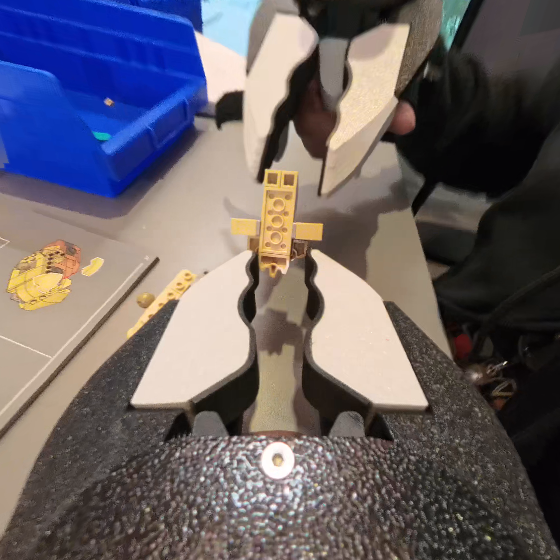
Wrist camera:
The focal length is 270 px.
the spot at pixel [413, 292] distance from viewpoint: 23.7 cm
nearer the camera, the spot at pixel [24, 360] or the spot at pixel [121, 91]: the spot at pixel [24, 360]
dist the spot at pixel [183, 144] to the spot at pixel [42, 38]: 22.1 cm
